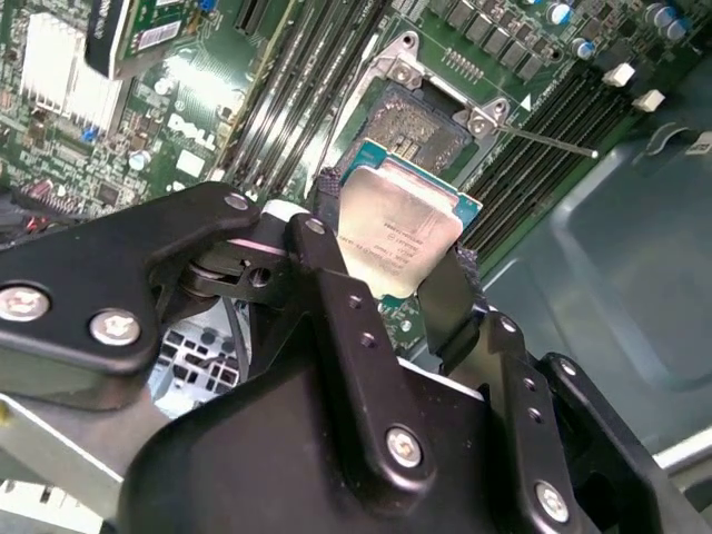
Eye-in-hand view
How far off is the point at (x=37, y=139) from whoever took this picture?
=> 240 mm
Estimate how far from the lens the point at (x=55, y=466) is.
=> 60 mm
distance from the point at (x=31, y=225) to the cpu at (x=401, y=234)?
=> 241 mm
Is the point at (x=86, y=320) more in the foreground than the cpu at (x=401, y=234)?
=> yes
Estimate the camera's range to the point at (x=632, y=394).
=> 158 mm
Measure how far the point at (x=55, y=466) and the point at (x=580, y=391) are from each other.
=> 104 mm
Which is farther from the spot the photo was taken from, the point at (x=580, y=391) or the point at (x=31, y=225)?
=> the point at (x=31, y=225)
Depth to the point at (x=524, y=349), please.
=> 114 mm
